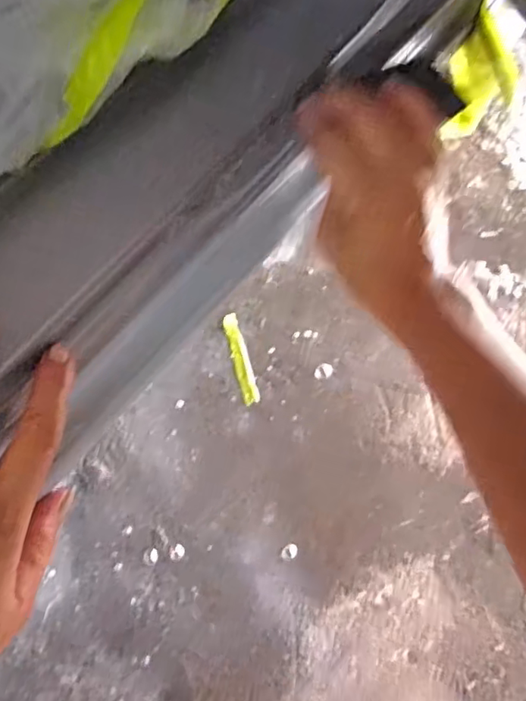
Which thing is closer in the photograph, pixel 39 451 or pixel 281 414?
pixel 39 451

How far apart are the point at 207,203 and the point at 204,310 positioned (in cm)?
6.3

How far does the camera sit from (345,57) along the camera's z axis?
15.04 inches

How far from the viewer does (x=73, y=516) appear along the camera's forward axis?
0.577 meters

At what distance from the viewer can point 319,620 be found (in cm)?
55.9

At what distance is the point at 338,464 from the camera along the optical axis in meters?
0.627

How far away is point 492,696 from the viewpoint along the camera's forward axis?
545 mm

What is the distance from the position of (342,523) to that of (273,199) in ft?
1.267

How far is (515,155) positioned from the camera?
84.7 centimetres

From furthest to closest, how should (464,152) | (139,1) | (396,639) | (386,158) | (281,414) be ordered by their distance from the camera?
1. (464,152)
2. (281,414)
3. (396,639)
4. (386,158)
5. (139,1)

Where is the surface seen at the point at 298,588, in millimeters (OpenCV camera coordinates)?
(35, 246, 570)

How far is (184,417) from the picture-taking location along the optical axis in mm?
636

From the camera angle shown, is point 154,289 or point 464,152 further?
point 464,152

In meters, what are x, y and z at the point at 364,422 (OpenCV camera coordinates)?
(0.116, 0.085, 0.652)

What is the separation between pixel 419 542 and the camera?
0.600 meters

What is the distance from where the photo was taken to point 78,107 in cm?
28.1

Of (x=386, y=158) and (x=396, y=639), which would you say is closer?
(x=386, y=158)

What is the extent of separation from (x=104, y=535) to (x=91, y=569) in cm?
3.5

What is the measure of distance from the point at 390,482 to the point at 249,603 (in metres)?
0.201

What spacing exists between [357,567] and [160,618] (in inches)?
8.23

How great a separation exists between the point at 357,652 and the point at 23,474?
1.457 feet

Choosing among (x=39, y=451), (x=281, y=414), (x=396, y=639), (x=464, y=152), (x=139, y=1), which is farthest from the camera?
(x=464, y=152)

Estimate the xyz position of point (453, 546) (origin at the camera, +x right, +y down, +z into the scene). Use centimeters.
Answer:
(20.2, 21.0, 59.9)
